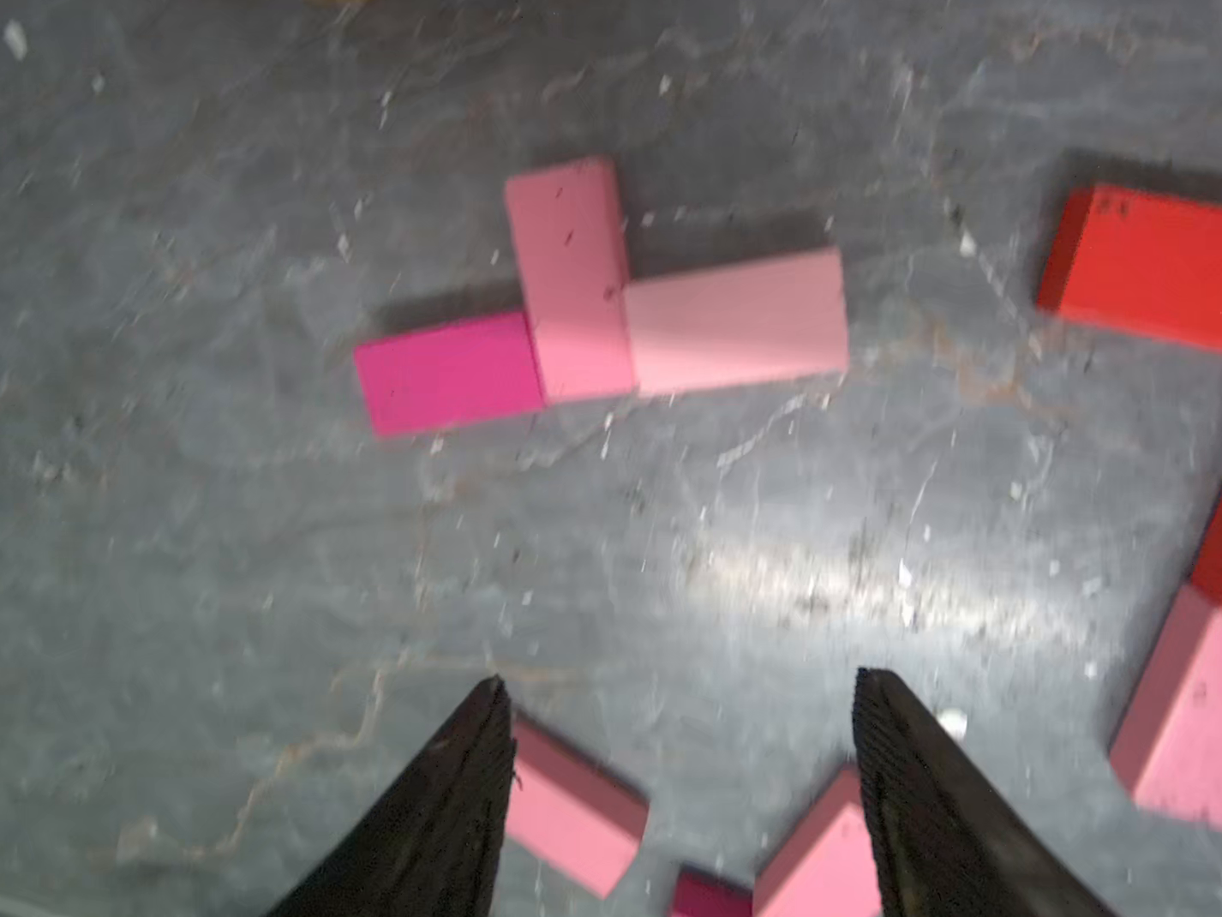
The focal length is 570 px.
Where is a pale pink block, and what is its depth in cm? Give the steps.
Pixel: (745, 322)
Edge pixels: (631, 339), (844, 309)
Size in pixels = sqrt((844 - 631)^2 + (339 - 309)^2) = 215 px
Physical size: about 5.9 cm
Distance = focal length * physical size / size in pixels = 570 * 5.9 / 215 = 15.6 cm
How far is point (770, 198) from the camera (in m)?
0.164
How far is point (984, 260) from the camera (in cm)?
15.7
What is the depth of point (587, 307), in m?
0.164
